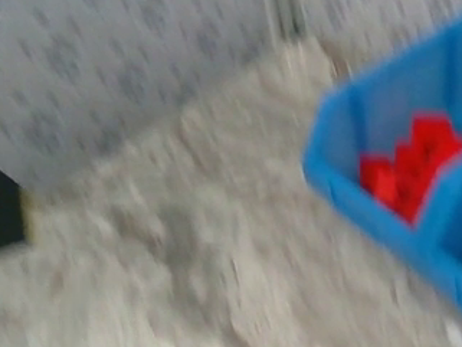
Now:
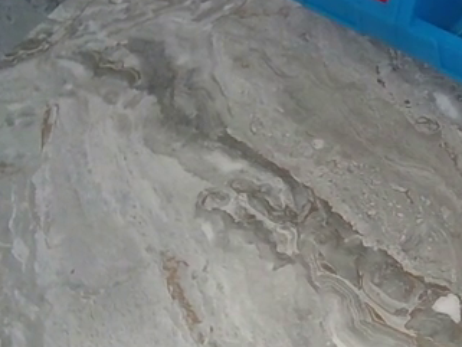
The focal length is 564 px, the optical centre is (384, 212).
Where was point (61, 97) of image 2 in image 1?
[81, 253]
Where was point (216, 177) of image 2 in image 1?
out of view
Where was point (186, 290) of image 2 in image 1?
out of view
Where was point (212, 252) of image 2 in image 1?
out of view
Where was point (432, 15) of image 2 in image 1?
[455, 245]
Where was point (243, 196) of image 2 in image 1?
out of view
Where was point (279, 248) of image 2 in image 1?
out of view
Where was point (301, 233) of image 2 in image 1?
out of view
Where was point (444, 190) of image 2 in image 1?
out of view
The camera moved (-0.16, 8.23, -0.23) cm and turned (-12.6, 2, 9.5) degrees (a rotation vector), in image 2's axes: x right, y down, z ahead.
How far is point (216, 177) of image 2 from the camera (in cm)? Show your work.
Match in image 1: out of view, so can't triangulate
Depth ~ 47.4 cm
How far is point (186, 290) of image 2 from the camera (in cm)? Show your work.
Match in image 1: out of view, so can't triangulate
Depth ~ 43.0 cm
